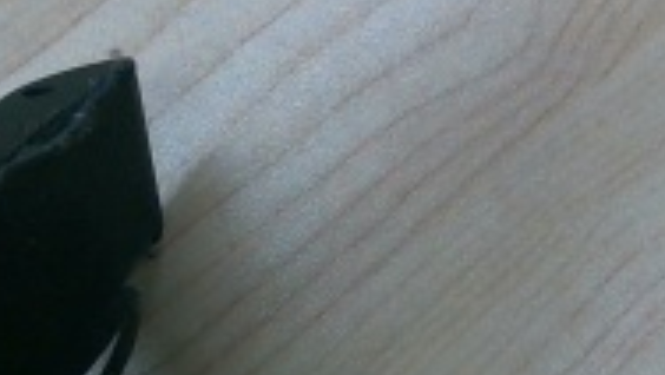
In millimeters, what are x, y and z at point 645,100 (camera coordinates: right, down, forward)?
(41, -11, 95)

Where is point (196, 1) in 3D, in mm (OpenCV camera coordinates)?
(-19, -26, 110)

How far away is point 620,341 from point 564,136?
0.03m

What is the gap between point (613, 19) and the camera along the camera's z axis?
0.10 m

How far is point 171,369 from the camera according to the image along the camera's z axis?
0.314 ft

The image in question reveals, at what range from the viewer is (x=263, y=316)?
9.5 centimetres

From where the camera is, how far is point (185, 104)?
0.346ft

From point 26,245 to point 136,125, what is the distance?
0.02 m

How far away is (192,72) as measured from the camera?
107 mm

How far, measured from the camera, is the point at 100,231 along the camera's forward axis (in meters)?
0.08

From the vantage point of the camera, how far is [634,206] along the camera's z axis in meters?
0.09

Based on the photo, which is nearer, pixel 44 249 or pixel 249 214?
pixel 44 249

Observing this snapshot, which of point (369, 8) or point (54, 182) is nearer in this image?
point (54, 182)

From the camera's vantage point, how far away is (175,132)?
104 millimetres

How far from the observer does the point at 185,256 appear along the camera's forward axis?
0.326 ft

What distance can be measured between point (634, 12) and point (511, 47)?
0.060 ft

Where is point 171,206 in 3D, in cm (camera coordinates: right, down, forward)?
(-1.9, 0.2, 10.2)

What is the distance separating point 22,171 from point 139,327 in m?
0.03
